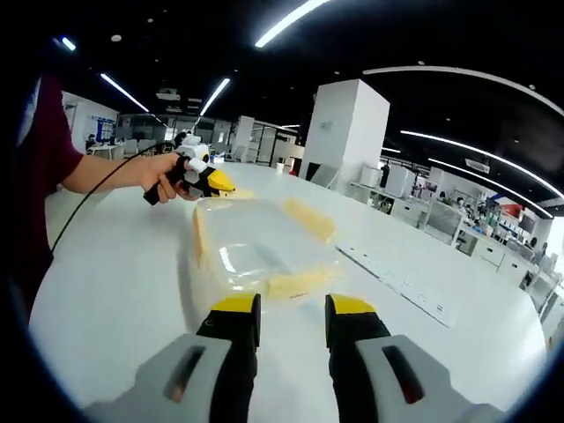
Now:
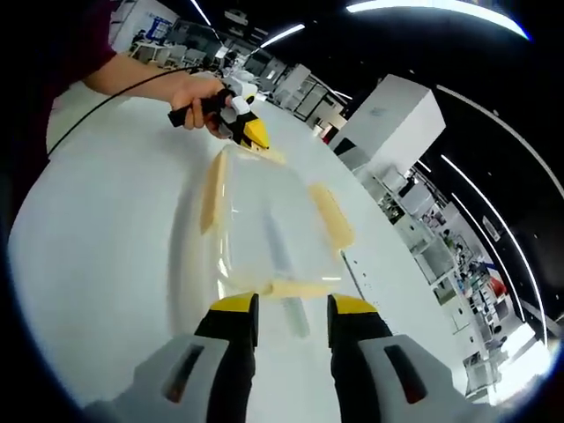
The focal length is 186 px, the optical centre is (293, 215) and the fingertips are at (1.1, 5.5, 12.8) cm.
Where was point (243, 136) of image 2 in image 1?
[210, 189]
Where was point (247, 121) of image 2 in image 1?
[208, 175]
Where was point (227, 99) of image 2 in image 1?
[185, 164]
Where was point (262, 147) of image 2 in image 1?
[229, 191]
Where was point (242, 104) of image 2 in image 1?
[199, 163]
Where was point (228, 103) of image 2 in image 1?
[187, 167]
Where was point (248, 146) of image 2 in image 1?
[217, 195]
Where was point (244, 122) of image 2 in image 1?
[206, 177]
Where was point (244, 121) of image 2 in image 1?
[206, 176]
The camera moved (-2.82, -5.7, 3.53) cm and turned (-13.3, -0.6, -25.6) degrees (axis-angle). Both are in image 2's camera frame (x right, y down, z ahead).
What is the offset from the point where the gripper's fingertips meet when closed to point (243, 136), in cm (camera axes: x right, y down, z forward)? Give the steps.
In image 1: (210, 189)
Lens distortion: small
With the camera's turn undone = (210, 189) rotated by (13.3, 0.6, 25.6) degrees = (236, 107)
Parallax in y = 107 - 136 = -29 px
Pixels from centre = 107 - 215 = -108 px
Depth = (focal length * move down - pixels from centre * move ahead) / parallax = (186 * (-5.7) - (-108) * 3.53) / (-29) = (-1060.2 - (-381.24)) / (-29) = -678.96 / (-29) = 23.4 cm
Right of the camera ~ -6.8 cm
Down from the camera ~ -11.0 cm
Offset = (right, down, depth) - fingertips = (-6.8, -11.0, 23.4) - (1.1, 5.5, 12.8) = (-7.9, -16.5, 10.6) cm
Between the fingers? no
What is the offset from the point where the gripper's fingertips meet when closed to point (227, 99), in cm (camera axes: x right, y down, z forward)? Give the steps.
In image 1: (185, 164)
Lens distortion: too large to triangulate
Depth ~ 22.3 cm
Right of the camera ~ -9.7 cm
Down from the camera ~ -17.3 cm
Offset = (right, down, depth) - fingertips = (-9.7, -17.3, 22.3) - (1.1, 5.5, 12.8) = (-10.8, -22.8, 9.5) cm
Between the fingers? no
